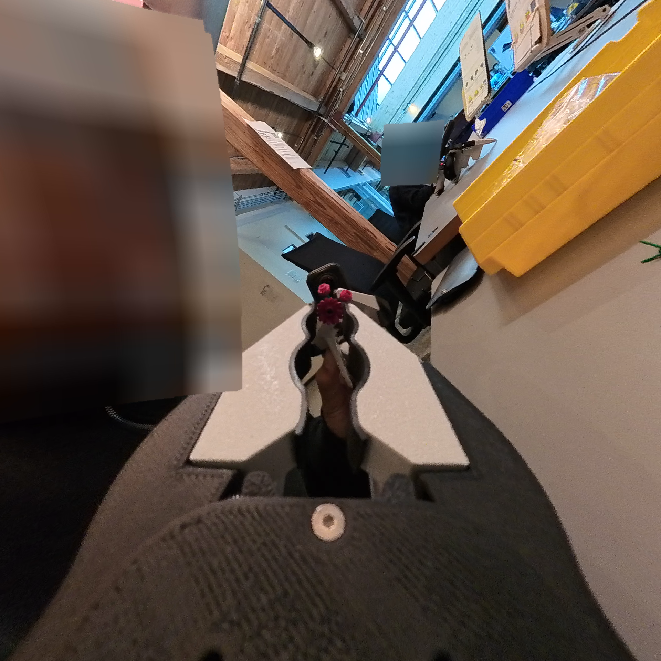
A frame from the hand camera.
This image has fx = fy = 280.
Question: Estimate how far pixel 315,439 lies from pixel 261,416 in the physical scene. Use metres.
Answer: Looks like 0.258 metres.

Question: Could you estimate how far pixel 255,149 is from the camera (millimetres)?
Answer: Approximately 1759 millimetres.

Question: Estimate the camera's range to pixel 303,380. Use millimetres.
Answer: The depth is 4010 millimetres.

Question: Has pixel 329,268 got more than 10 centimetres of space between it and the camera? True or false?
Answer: true

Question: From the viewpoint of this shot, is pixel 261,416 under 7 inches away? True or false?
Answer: true

